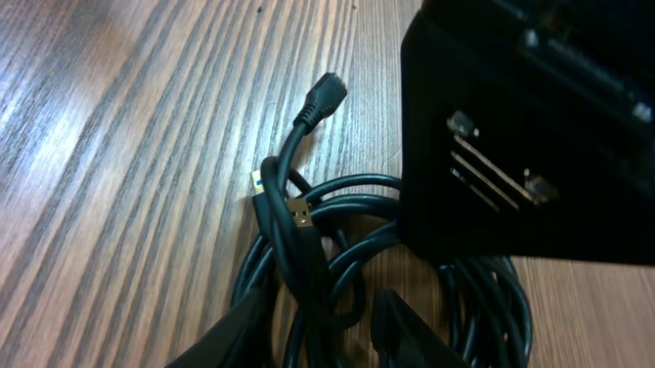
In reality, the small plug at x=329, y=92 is 1.5 centimetres wide.
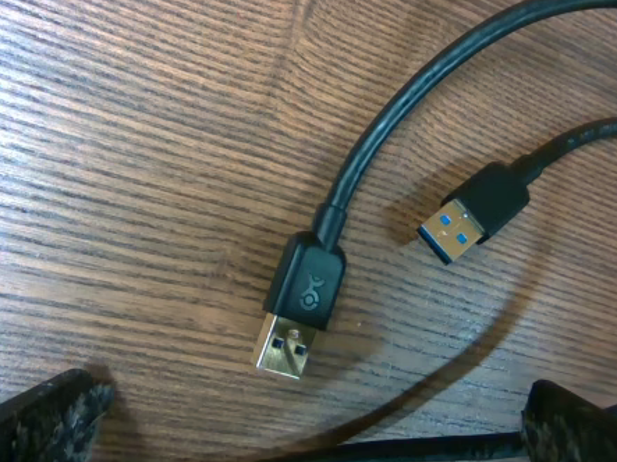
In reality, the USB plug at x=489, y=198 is 1.4 centimetres wide.
